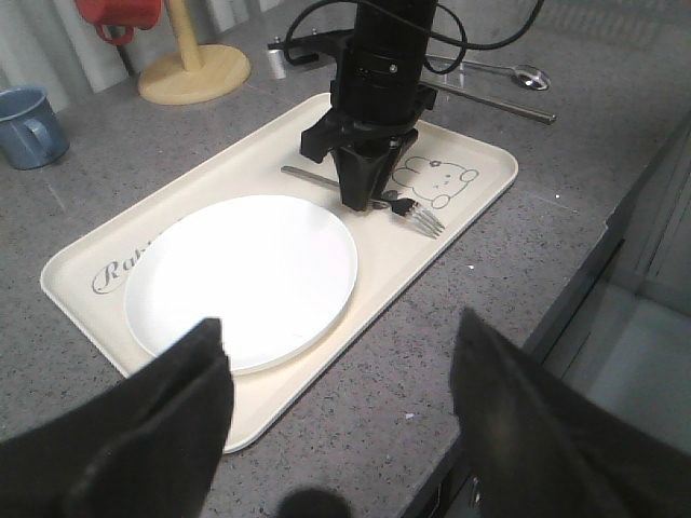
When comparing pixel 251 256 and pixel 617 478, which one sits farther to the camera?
pixel 251 256

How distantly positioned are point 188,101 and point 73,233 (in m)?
0.24

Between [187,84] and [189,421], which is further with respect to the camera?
[187,84]

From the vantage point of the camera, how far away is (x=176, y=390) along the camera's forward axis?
0.09 metres

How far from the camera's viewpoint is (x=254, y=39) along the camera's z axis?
804 millimetres

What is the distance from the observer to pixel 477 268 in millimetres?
422

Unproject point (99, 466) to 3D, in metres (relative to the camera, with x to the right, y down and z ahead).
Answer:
(-0.029, 0.027, 0.063)

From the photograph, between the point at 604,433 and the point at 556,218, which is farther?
the point at 556,218

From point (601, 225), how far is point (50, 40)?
67.4 centimetres

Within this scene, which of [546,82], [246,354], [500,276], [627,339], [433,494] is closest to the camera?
[433,494]

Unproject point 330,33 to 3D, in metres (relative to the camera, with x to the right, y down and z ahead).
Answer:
(-0.012, -0.162, 0.427)

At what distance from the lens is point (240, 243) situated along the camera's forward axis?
0.47 metres

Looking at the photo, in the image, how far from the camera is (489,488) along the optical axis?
96mm

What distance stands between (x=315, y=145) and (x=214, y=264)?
5.52 inches

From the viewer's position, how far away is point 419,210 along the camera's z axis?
46.8 cm

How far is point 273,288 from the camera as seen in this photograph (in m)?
0.42

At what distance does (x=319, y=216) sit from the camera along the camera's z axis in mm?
464

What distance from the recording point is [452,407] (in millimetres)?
339

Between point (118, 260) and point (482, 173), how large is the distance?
34.4 cm

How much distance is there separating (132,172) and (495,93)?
41.7 centimetres

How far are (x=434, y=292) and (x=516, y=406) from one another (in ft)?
1.07

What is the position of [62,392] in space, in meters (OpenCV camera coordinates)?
(-0.203, 0.112, 0.381)

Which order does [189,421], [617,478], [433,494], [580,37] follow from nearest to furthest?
[617,478]
[189,421]
[433,494]
[580,37]
